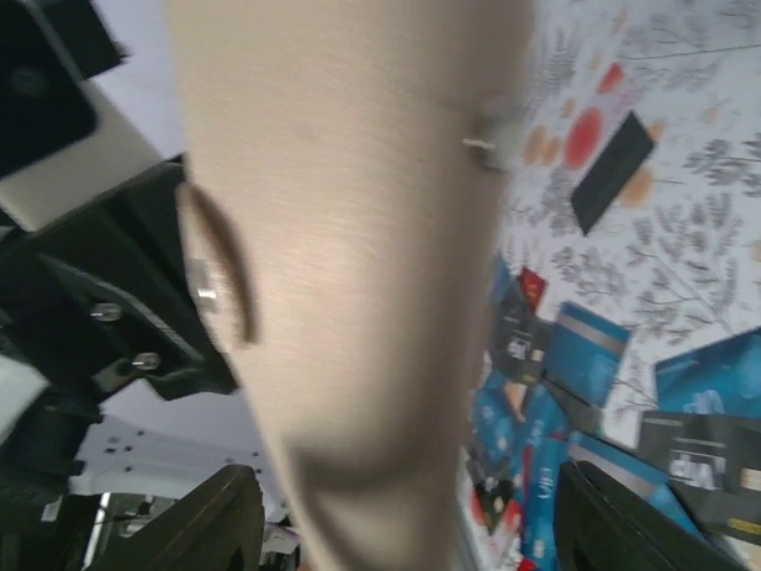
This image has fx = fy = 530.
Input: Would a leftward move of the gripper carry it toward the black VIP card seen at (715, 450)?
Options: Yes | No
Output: No
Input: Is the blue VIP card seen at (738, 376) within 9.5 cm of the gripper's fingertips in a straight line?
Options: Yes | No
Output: No
